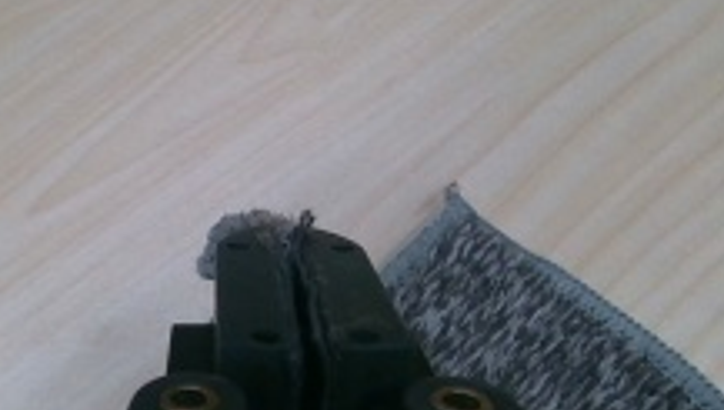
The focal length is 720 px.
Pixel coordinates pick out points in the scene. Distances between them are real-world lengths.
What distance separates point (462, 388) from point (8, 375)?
12.8cm

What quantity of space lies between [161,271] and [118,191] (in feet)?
0.09

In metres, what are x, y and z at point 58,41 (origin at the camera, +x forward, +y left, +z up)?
(0.209, 0.091, 0.050)

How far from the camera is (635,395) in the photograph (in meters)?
0.17

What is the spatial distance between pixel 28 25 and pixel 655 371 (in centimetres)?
19.5

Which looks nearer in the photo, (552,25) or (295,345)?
(295,345)

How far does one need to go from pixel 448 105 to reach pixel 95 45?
10.5cm

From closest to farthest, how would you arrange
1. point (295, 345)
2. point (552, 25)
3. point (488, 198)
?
point (295, 345) < point (488, 198) < point (552, 25)

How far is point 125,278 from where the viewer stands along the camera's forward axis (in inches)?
6.97

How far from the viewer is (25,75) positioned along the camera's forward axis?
203 millimetres

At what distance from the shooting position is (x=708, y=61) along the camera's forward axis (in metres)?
0.22

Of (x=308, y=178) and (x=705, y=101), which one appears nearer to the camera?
(x=308, y=178)

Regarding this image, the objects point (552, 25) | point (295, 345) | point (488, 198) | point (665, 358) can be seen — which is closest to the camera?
point (295, 345)

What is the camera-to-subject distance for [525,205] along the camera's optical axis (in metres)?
0.20

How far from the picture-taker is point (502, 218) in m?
0.20

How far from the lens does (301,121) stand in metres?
0.20

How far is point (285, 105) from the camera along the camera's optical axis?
20.5 cm

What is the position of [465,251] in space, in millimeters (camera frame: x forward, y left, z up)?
(187, -25, -12)

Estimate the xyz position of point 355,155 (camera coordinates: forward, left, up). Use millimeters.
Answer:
(200, 3, 13)

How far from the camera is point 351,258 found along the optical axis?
0.11 m

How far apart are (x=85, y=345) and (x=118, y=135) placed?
0.201ft

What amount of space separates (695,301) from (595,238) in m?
0.03

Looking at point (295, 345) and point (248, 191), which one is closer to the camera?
point (295, 345)
